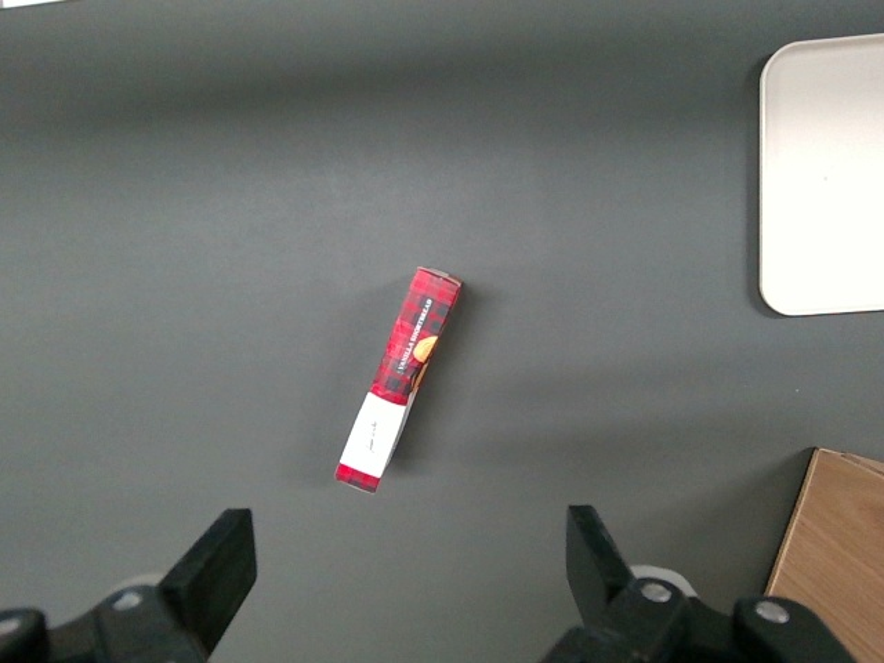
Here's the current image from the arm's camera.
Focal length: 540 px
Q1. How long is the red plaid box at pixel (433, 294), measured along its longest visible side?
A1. 0.221 m.

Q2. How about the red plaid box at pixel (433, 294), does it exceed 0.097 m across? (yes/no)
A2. No.

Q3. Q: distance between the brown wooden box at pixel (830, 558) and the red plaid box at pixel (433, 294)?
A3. 0.450 m.

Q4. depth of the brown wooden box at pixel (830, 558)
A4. 0.503 m.

